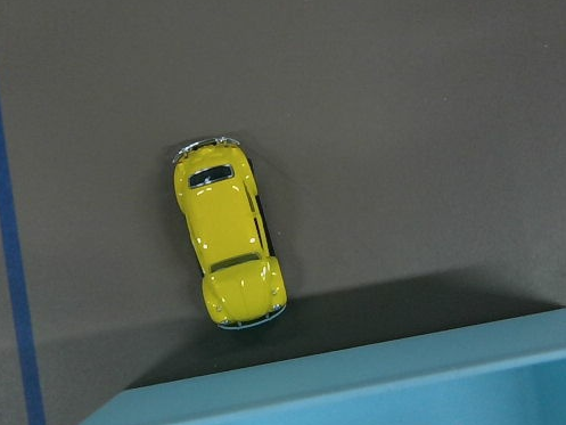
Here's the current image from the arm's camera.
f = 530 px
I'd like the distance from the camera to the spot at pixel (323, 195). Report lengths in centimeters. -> 31.9 centimeters
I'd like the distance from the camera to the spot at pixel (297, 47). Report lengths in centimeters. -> 31.9 centimeters
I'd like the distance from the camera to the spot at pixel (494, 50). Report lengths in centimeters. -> 32.3 centimeters
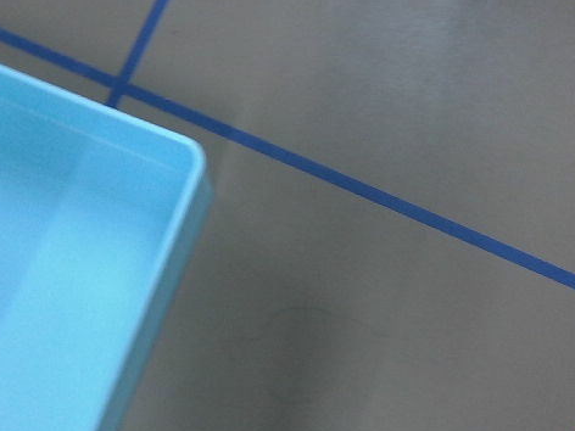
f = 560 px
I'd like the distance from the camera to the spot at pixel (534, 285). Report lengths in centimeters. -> 40.5 centimeters
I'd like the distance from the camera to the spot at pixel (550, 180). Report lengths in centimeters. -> 41.2 centimeters
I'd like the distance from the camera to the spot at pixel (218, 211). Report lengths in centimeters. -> 41.5 centimeters
